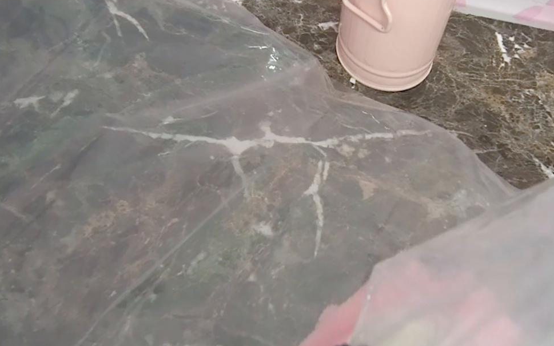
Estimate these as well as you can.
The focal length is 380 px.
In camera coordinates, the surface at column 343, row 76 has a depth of 13.1 inches.
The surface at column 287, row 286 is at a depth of 10.0 inches.
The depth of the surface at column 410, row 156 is 11.4 inches.
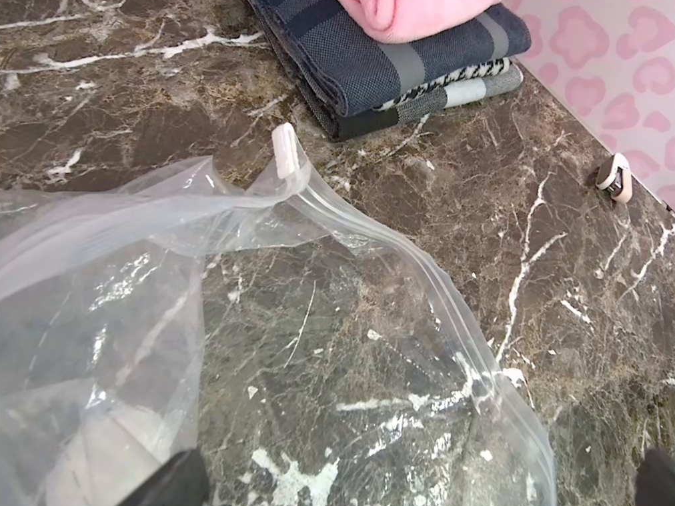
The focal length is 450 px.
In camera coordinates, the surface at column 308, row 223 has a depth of 14.6 inches.
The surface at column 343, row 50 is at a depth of 14.9 inches.
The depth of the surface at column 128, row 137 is 14.0 inches.
